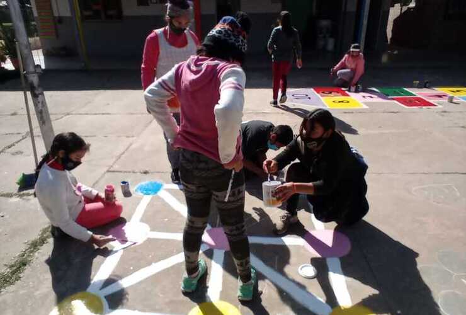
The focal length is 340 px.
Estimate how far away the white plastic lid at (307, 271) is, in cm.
261.3
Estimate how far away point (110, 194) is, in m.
3.082
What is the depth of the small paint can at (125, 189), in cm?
370.0
